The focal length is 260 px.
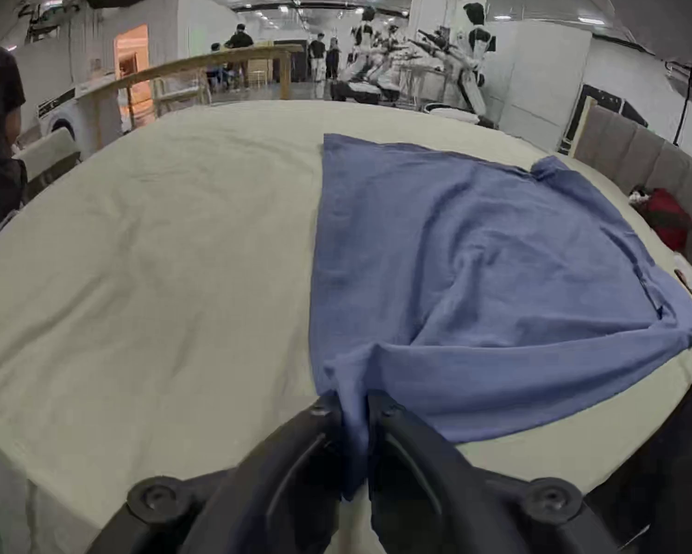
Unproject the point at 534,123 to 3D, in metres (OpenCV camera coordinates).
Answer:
(2.097, -1.734, 2.109)

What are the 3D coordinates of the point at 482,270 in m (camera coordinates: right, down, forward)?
(0.121, -0.006, 0.212)

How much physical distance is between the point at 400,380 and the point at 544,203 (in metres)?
0.387

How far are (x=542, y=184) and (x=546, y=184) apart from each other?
14 mm

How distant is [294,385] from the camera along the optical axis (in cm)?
12.8

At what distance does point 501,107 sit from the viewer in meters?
2.500

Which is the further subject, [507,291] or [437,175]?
[437,175]

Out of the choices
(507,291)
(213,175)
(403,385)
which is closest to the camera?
(403,385)

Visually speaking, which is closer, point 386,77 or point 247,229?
point 247,229

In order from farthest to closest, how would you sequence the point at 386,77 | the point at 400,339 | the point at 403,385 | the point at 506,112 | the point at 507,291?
the point at 386,77 > the point at 506,112 > the point at 507,291 > the point at 400,339 > the point at 403,385

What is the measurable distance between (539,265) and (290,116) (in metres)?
0.659

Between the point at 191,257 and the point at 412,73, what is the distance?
4.503 meters

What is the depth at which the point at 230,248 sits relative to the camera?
0.652ft

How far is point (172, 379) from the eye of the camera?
11.9 centimetres

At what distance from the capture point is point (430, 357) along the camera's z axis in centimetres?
14.2

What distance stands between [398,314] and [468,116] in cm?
268.0

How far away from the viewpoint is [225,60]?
3.927ft

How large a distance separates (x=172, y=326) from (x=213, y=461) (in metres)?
0.088

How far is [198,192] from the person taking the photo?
0.268m

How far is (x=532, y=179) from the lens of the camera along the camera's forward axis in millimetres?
411

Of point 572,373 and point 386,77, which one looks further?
point 386,77

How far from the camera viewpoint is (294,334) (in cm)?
14.9

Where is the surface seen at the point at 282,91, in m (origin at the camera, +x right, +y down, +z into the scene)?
(-0.428, -1.232, 1.437)
